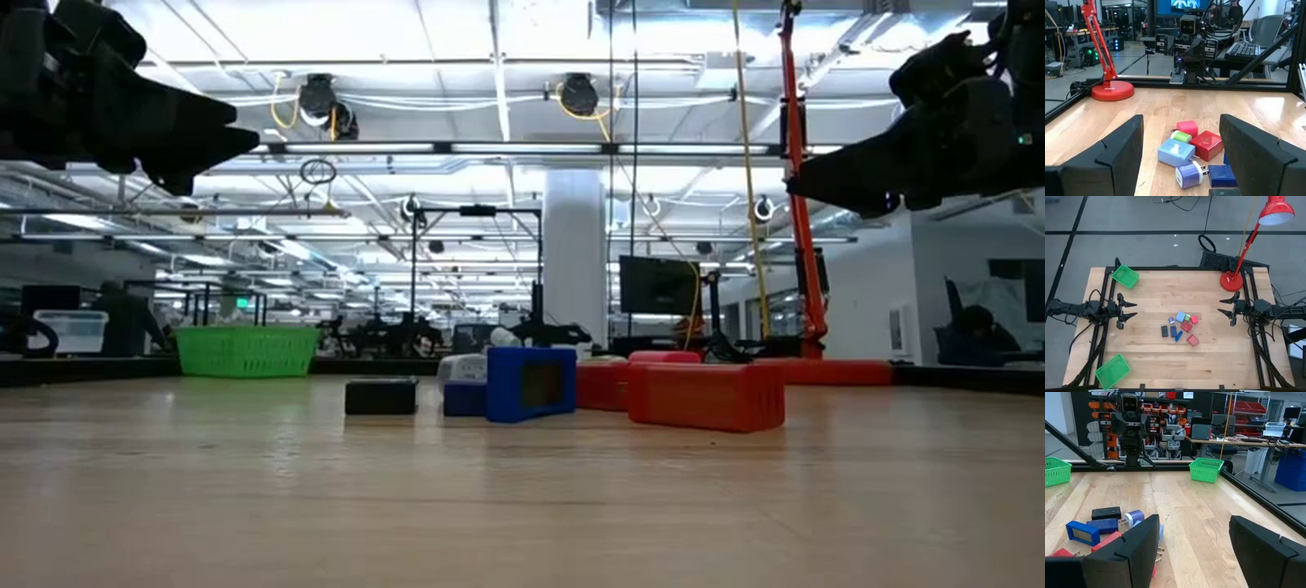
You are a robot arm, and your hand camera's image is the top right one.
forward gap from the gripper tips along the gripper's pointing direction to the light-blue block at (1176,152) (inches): 7.8
